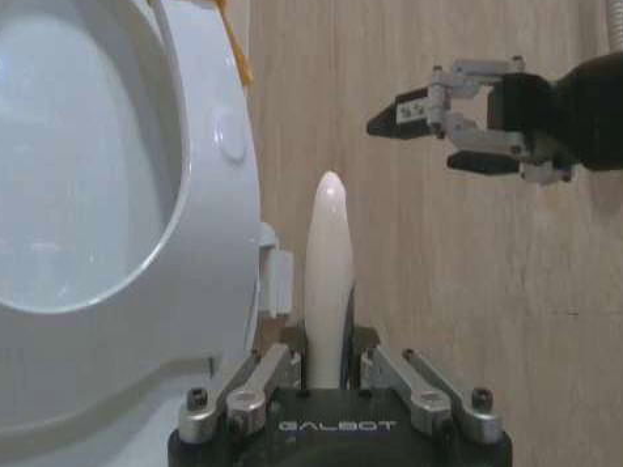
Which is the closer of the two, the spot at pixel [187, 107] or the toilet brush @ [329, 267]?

toilet brush @ [329, 267]

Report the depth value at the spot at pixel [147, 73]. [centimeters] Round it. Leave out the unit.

44

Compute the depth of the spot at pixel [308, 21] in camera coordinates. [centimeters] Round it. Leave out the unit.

83

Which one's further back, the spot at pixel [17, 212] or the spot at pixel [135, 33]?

spot at pixel [135, 33]

